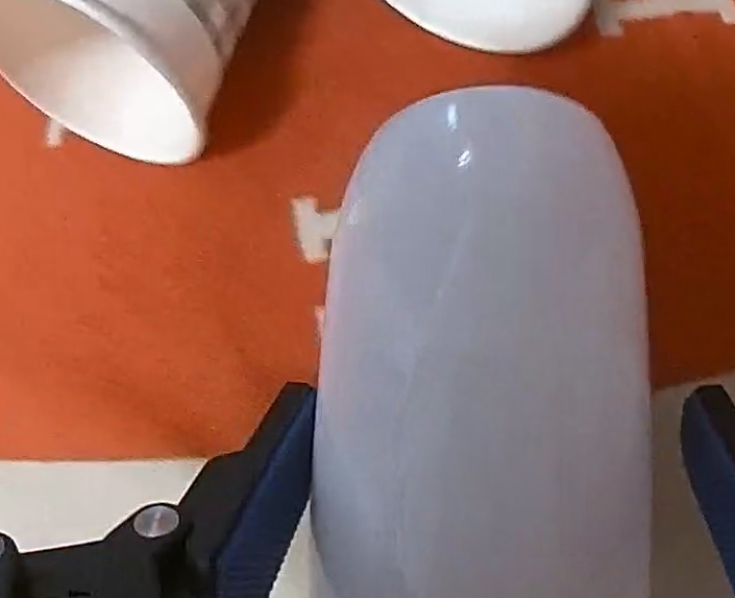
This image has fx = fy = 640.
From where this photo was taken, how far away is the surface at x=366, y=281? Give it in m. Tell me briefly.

From the lens, the surface at x=366, y=281 is about 0.101 meters away.

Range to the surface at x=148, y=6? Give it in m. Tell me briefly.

Relative to the camera, the surface at x=148, y=6 sits at a depth of 0.126 meters.

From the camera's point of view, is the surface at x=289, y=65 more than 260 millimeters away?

no

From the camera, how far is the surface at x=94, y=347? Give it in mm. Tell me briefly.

Seen from the camera, the surface at x=94, y=347 lies at a depth of 174 millimeters.

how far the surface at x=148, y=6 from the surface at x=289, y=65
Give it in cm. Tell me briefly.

As the crow flies, the surface at x=148, y=6 to the surface at x=289, y=65 is 6.1 centimeters.

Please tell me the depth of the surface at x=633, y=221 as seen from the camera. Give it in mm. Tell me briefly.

Along the camera's viewing axis, the surface at x=633, y=221 is 103 millimeters out.

